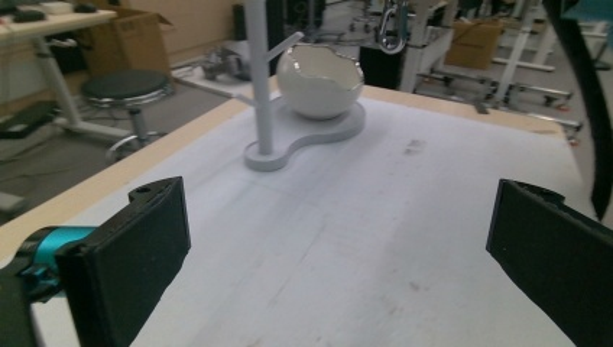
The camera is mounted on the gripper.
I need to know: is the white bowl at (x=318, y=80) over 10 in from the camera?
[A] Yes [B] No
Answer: [A] Yes
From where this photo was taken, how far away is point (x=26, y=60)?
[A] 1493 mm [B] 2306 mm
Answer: [A] 1493 mm
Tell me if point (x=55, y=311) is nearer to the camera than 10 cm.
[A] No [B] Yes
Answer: [A] No
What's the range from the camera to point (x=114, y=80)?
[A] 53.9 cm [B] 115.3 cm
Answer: [B] 115.3 cm
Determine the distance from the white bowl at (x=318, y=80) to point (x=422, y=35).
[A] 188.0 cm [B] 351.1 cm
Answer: [A] 188.0 cm
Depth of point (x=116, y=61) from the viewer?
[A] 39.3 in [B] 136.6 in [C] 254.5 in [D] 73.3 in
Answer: [D] 73.3 in
